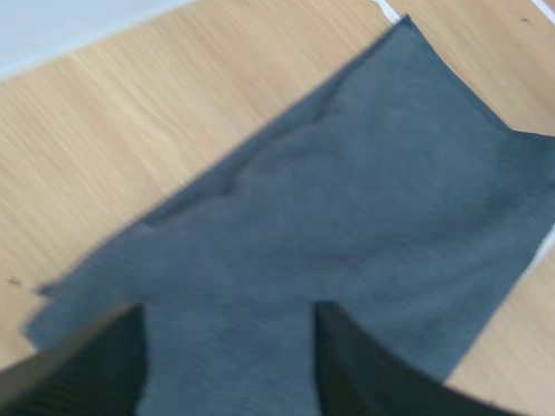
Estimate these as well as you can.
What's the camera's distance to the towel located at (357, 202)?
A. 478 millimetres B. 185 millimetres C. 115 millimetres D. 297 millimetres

D

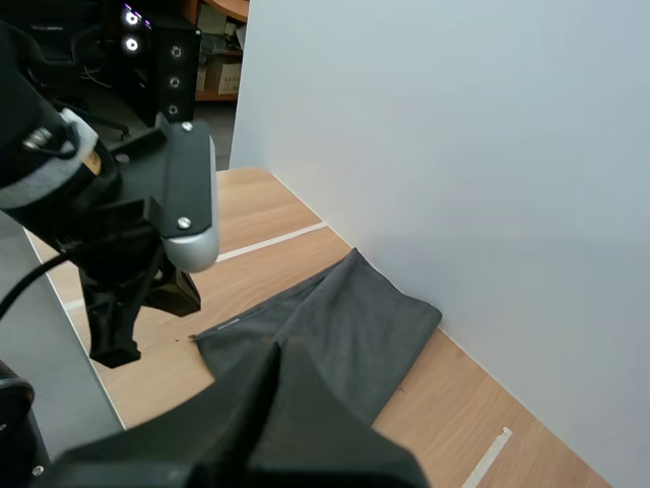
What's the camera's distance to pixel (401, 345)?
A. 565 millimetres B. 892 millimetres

A

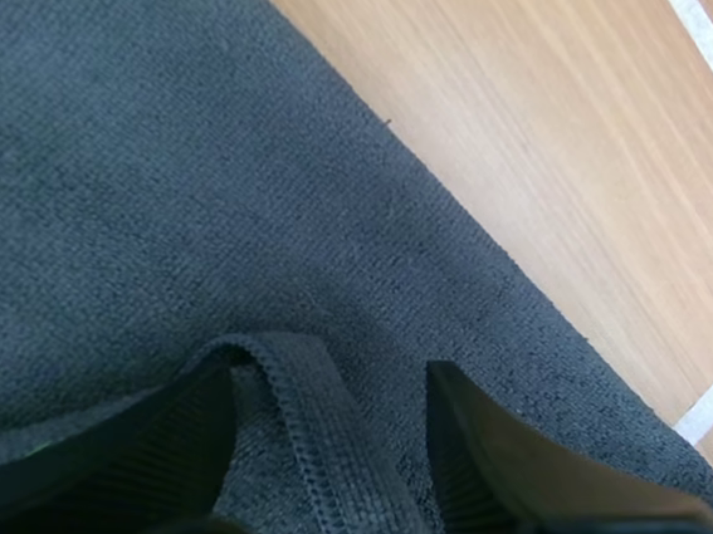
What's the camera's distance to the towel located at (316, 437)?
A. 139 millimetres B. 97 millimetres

B

